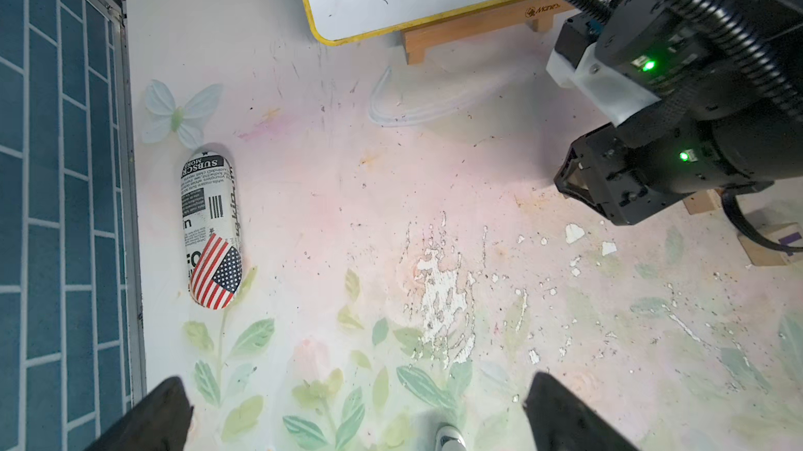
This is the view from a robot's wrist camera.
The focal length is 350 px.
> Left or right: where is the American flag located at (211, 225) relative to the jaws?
left
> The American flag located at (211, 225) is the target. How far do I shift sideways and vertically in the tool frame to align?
left 15.4 centimeters / down 11.8 centimeters
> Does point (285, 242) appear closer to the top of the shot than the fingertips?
yes
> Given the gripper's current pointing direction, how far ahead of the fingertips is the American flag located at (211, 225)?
24.9 centimeters
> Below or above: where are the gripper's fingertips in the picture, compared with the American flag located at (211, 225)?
below
